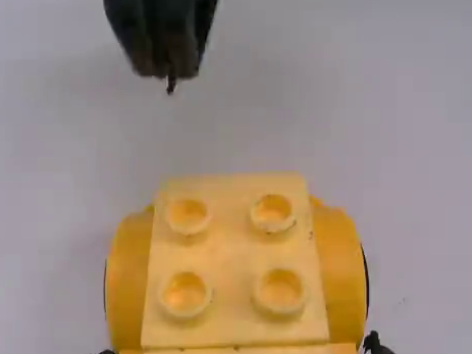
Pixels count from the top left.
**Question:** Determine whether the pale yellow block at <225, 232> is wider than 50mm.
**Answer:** no

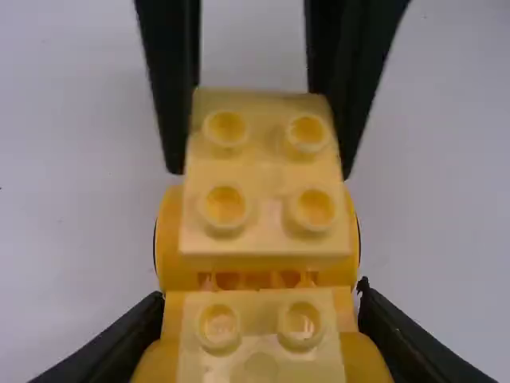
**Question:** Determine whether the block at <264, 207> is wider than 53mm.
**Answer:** no

